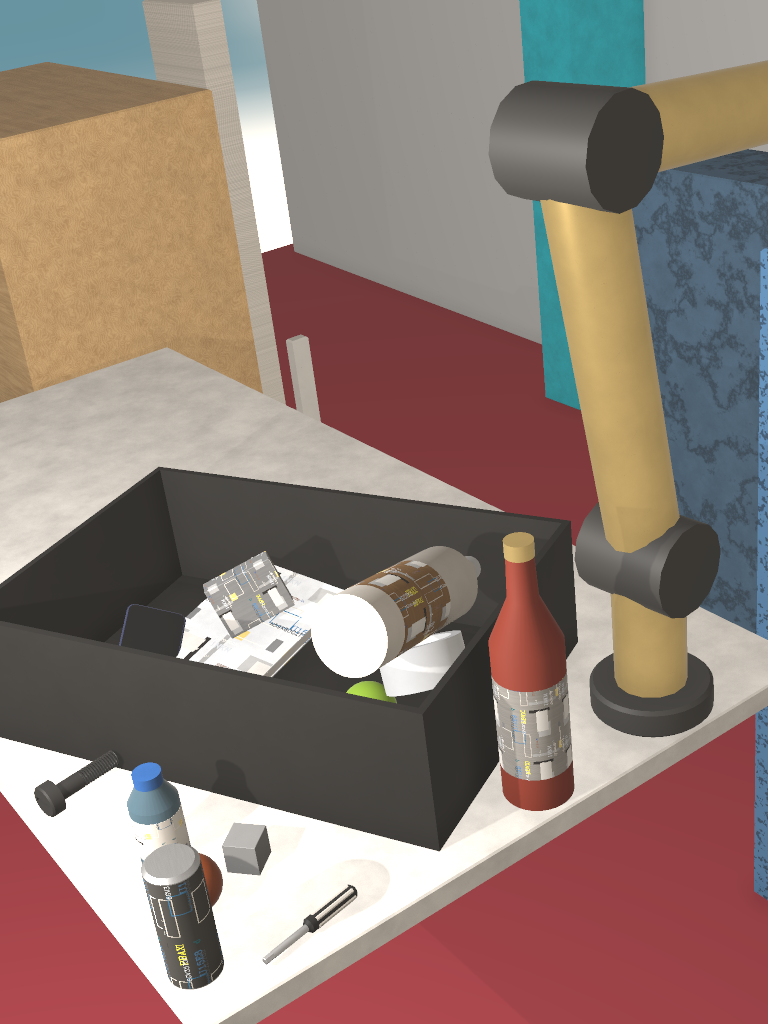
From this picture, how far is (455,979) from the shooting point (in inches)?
94.52

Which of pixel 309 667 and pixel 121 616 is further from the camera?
pixel 121 616

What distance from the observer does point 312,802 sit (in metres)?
1.436

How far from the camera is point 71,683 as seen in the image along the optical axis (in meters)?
1.533

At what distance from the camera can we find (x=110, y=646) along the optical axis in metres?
1.477

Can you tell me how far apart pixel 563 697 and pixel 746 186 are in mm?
1673

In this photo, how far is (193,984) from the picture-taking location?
1.247m

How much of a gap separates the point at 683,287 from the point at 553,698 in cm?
180.2

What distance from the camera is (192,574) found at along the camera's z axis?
6.355ft

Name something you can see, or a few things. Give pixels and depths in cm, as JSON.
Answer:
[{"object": "cube", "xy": [246, 848], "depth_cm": 136.6}, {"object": "bottle", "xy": [530, 688], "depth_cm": 134.6}]

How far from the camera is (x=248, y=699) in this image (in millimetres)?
1408

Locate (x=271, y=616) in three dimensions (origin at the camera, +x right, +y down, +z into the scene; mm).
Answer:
(-139, 129, 1688)

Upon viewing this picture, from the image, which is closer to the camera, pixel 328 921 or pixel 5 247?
pixel 328 921

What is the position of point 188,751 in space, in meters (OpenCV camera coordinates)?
(-0.213, 0.261, 1.493)

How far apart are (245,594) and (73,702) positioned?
248 mm

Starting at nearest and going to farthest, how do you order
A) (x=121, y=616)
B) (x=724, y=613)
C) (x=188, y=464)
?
(x=121, y=616), (x=188, y=464), (x=724, y=613)

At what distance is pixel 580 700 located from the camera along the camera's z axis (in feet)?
5.177

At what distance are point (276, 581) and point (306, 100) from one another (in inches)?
182.63
